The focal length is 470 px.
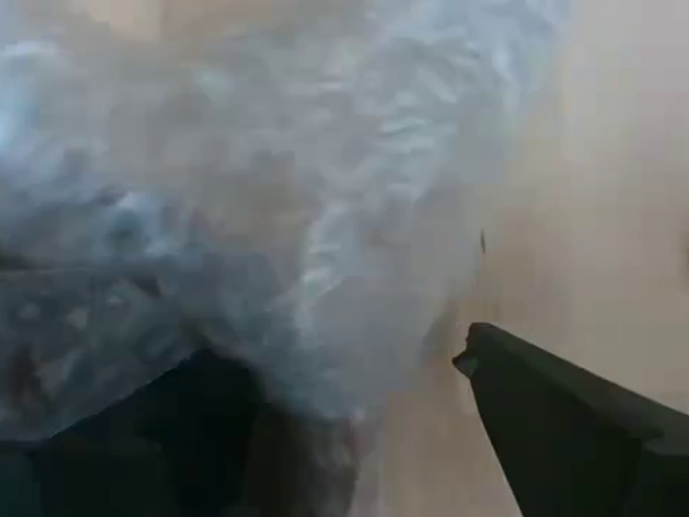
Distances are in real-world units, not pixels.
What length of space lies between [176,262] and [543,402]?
8.3 cm

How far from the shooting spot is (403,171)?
130mm

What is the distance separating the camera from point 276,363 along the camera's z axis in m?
0.116

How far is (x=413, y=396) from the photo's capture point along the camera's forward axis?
0.138 meters

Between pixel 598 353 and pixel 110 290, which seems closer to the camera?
pixel 110 290

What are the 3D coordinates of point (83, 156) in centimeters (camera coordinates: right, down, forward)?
(-6.1, -2.4, 10.5)

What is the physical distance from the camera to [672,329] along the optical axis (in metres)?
0.151

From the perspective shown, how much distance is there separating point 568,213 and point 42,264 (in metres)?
0.146

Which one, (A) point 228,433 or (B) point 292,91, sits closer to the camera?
(A) point 228,433

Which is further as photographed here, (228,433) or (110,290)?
(110,290)

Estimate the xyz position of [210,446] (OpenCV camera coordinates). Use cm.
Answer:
(-2.1, 2.9, 7.0)

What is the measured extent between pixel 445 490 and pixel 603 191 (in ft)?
0.340

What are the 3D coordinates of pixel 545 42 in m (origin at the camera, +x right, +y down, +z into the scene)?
(0.060, -0.064, 0.142)

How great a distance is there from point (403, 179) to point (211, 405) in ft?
0.271

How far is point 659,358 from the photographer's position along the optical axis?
151 millimetres

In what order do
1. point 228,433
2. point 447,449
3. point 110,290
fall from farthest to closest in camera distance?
point 447,449
point 110,290
point 228,433

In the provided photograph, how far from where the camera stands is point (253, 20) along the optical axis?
12.2 centimetres

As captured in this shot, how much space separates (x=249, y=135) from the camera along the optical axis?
0.382ft

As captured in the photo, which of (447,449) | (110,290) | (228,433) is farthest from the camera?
(447,449)

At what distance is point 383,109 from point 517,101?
0.044m

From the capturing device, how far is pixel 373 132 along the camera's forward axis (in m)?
0.127

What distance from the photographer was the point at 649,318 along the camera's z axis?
150 millimetres

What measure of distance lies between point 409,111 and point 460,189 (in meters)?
0.027
